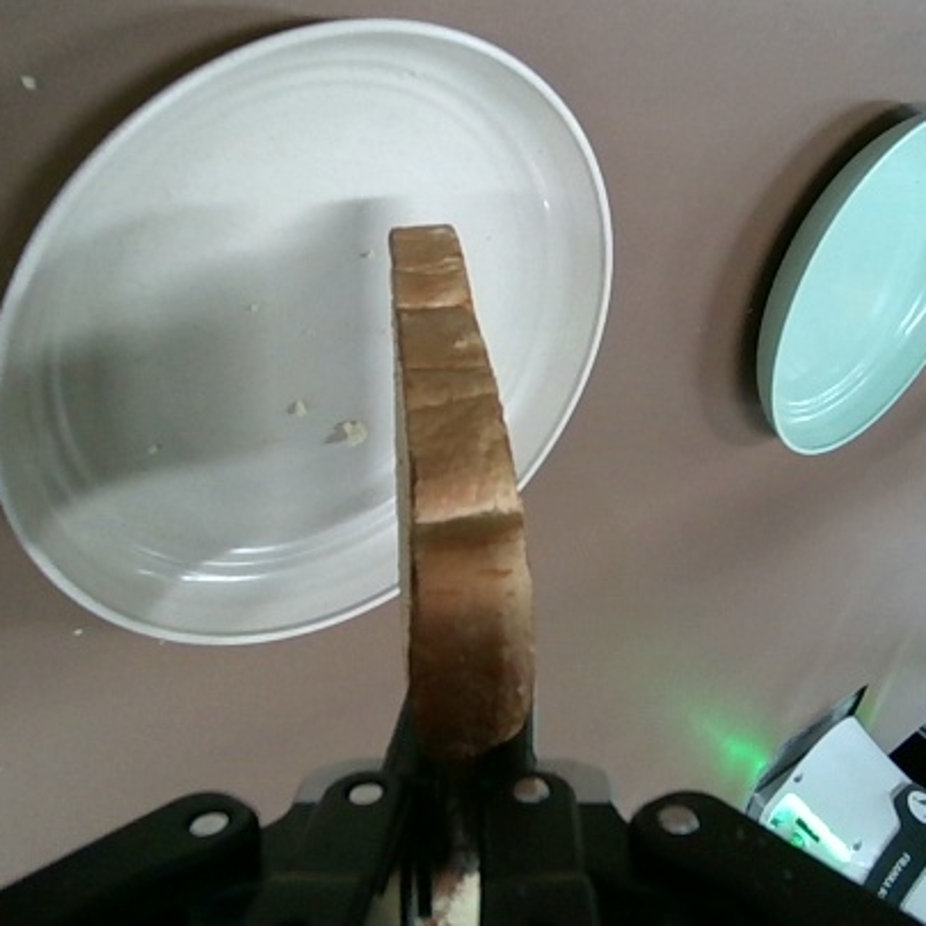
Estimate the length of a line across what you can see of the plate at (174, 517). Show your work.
Physical size ~ 20.2 cm
Edges: (28, 554), (561, 104)
Size in pixels = sqrt((561 - 28)**2 + (554 - 104)**2) = 698 px
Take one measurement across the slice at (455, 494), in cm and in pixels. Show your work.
Physical size ~ 1.6 cm
Edges: (401, 497), (518, 492)
Size in pixels = sqrt((518 - 401)**2 + (497 - 492)**2) = 117 px
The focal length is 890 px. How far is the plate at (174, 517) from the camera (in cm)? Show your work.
Distance from the camera = focal length * physical size / size in pixels = 890 * 20.2 / 698 = 25.8 cm
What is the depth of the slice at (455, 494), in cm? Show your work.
Distance from the camera = focal length * physical size / size in pixels = 890 * 1.6 / 117 = 12.2 cm
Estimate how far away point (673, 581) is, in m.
0.540
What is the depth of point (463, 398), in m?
0.142
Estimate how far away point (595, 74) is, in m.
0.306
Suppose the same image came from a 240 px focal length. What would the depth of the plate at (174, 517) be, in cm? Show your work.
Distance from the camera = focal length * physical size / size in pixels = 240 * 20.2 / 698 = 6.9 cm
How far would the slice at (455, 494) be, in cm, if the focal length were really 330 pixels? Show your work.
Distance from the camera = focal length * physical size / size in pixels = 330 * 1.6 / 117 = 4.5 cm
